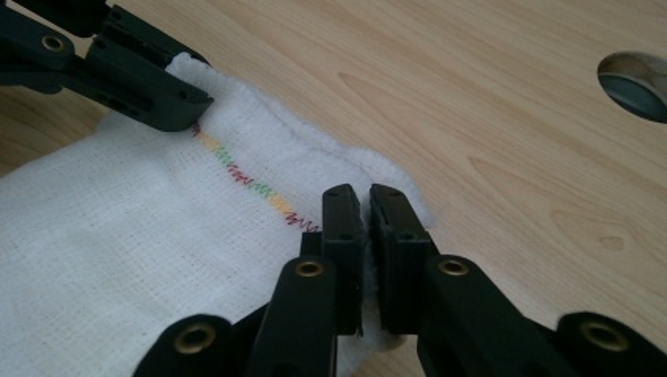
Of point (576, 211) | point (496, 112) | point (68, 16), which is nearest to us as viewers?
point (68, 16)

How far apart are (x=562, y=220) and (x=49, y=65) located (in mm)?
187

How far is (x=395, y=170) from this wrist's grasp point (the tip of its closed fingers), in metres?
0.018

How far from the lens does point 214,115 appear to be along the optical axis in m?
0.119

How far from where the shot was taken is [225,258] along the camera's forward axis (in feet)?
0.333

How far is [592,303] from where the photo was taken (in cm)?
12.3

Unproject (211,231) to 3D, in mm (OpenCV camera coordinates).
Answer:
(-38, 14, 108)

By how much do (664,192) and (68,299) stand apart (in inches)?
8.74

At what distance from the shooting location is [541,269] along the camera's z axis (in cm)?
12.9

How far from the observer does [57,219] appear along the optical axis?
0.338ft

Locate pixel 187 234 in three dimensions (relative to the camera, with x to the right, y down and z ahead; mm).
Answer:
(-46, 15, 107)

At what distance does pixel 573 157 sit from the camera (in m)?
0.153

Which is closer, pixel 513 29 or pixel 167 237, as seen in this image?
pixel 167 237

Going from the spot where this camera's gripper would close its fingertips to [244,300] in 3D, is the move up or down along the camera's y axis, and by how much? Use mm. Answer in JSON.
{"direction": "down", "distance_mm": 25}

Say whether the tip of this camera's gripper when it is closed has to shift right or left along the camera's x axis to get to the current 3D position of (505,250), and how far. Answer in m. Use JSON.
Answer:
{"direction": "right", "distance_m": 0.058}

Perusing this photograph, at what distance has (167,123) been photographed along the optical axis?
0.114 metres

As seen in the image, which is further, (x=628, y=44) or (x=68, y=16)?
(x=628, y=44)

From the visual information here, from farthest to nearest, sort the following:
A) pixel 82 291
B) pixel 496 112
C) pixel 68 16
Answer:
pixel 496 112 → pixel 68 16 → pixel 82 291

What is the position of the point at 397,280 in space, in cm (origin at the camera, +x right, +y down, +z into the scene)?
(1.4, 2.0, 7.3)

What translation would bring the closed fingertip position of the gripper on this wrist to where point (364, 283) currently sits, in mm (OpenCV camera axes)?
(-1, 17, -27)

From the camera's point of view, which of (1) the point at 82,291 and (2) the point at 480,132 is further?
(2) the point at 480,132

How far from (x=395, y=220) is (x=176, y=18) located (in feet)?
0.605

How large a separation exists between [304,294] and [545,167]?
0.136m

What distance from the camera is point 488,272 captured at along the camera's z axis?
0.419ft

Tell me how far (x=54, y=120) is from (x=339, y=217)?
15.5 cm

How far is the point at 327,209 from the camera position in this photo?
3.32 inches

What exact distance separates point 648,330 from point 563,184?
5.9cm
